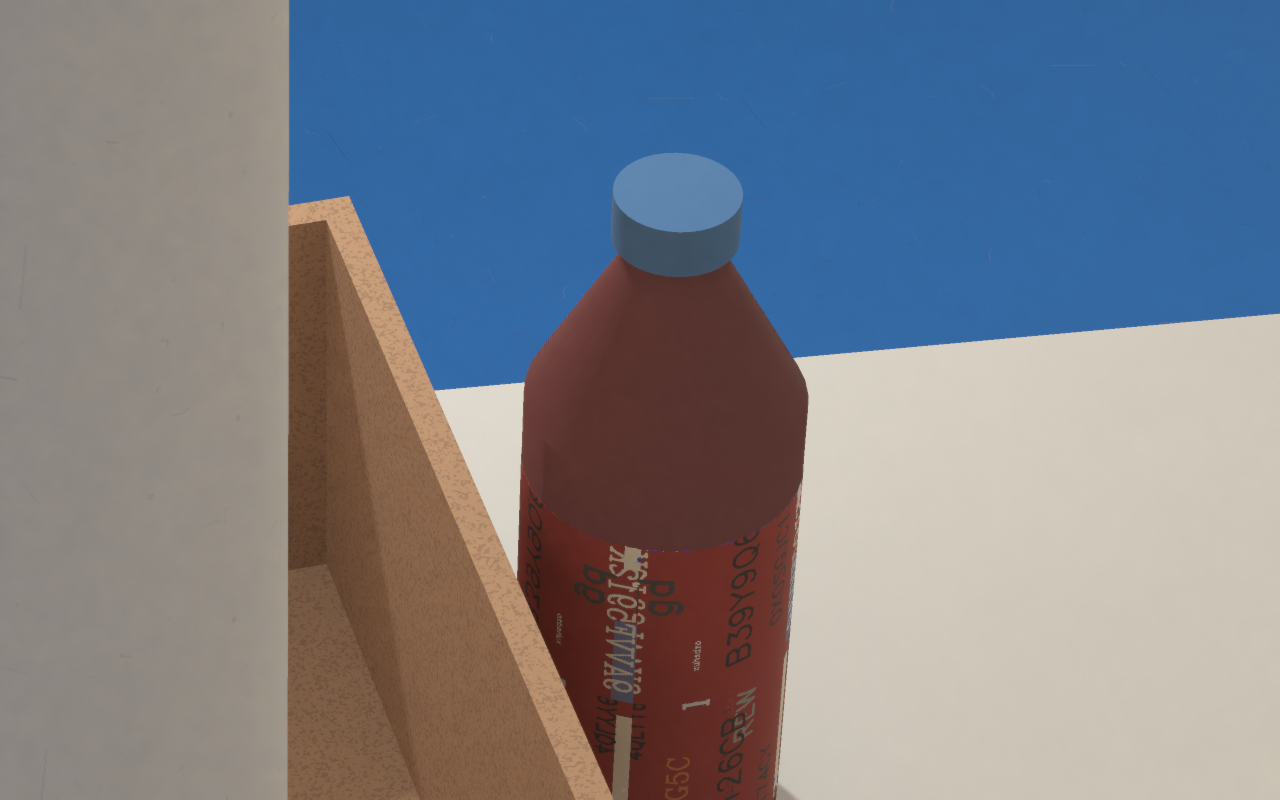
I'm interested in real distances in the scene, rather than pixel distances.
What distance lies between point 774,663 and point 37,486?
2.094ft

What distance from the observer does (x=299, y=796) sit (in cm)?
124.1

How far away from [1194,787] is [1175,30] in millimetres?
1398

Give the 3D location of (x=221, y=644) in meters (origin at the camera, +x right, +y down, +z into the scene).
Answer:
(-0.051, 0.030, 0.599)

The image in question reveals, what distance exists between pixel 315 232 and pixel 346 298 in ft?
0.070

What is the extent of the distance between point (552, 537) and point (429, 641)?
2.29 inches

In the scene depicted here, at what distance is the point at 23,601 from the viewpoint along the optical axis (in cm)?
57.3

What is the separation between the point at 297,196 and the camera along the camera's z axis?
2.476 m

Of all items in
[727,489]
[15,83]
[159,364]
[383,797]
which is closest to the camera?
[15,83]

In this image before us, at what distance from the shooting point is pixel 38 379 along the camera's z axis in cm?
55.3

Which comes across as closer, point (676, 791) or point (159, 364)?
point (159, 364)

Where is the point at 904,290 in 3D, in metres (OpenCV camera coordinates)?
(0.132, -0.055, 2.437)

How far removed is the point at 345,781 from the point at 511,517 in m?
0.115

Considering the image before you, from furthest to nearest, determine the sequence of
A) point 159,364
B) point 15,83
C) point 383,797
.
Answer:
point 383,797
point 159,364
point 15,83

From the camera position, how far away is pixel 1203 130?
8.368 ft

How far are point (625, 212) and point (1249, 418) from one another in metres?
0.321

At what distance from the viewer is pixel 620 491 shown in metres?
1.134

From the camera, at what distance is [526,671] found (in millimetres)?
1109

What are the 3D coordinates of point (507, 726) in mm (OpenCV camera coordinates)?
(-31, 76, 1131)

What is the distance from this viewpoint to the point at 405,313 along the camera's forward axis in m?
2.407

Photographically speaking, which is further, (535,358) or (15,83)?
(535,358)

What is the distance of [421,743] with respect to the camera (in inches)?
48.35

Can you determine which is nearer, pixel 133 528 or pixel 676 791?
pixel 133 528
